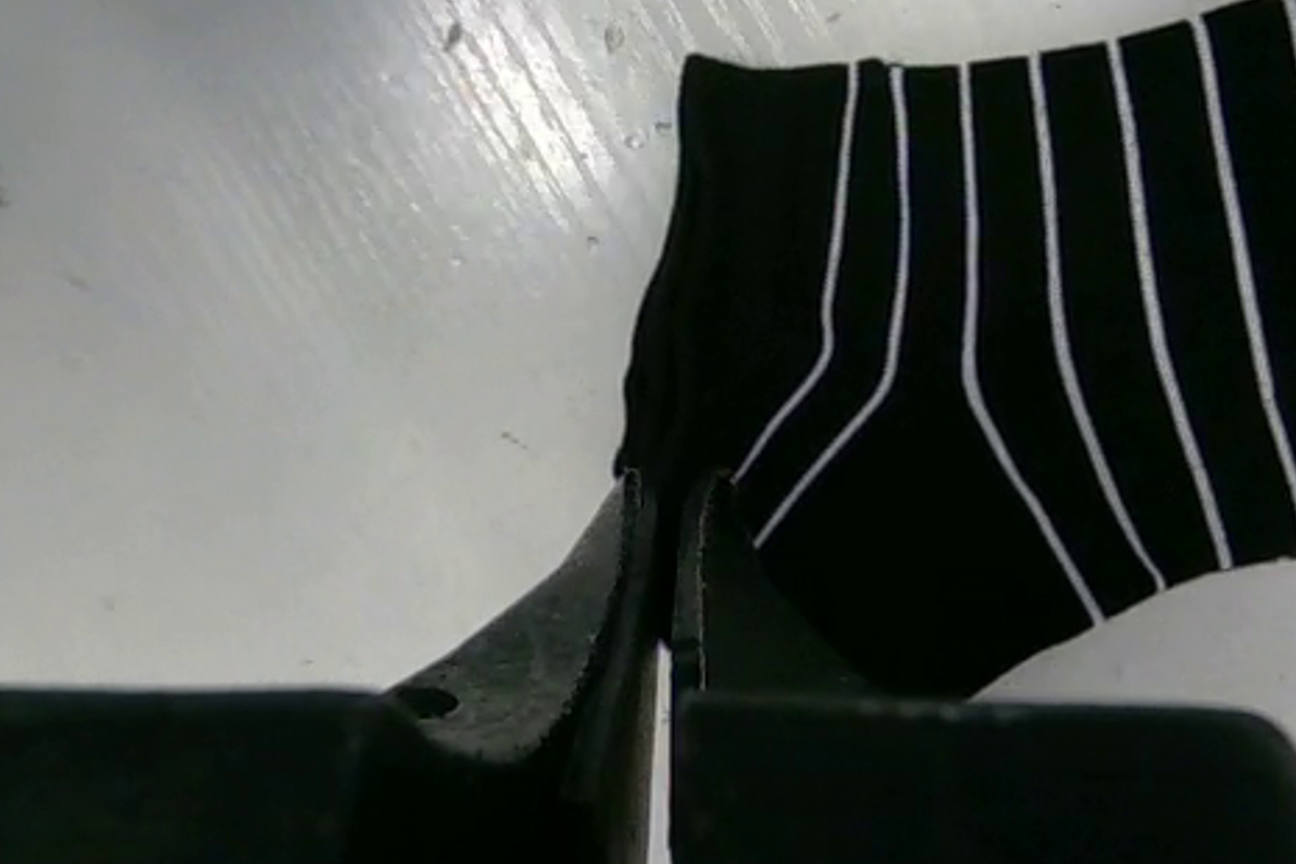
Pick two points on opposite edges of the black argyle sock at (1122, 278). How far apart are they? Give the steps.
Actual size ≈ 7.6 cm
Endpoints: (1079, 48), (1180, 580)
Size in the image = √((1180 − 1079)² + (580 − 48)²) = 542 px
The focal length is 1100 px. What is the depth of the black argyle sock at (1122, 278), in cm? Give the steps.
Distance = focal length × actual size / size in the image = 1100 × 7.6 / 542 = 15.4 cm
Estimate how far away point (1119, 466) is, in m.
0.15
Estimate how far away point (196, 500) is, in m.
0.18
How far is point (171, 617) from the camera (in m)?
0.19
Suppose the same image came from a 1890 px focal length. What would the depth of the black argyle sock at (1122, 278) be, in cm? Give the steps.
Distance = focal length × actual size / size in the image = 1890 × 7.6 / 542 = 26.5 cm
